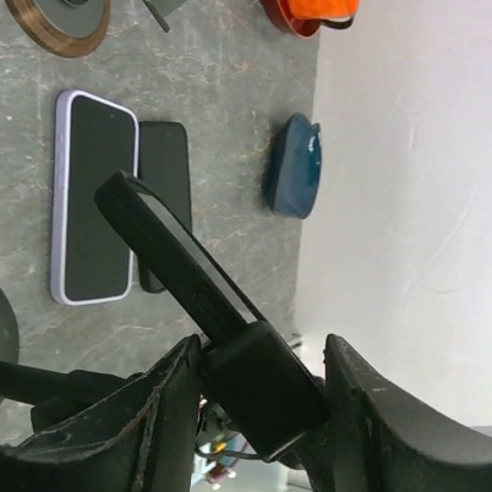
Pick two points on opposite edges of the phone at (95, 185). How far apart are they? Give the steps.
Real size ≈ 15.1 cm
Edges: (92, 303), (98, 96)
Size in the image = √((98 − 92)² + (303 − 96)²) = 207 px
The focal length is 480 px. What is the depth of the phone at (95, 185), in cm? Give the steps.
Depth = focal length × real size ÷ size in the image = 480 × 15.1 ÷ 207 = 35.0 cm
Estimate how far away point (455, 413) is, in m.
0.793
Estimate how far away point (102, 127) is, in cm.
35.0
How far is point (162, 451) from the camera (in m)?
0.068
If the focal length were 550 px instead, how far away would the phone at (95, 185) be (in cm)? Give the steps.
Depth = focal length × real size ÷ size in the image = 550 × 15.1 ÷ 207 = 40.1 cm
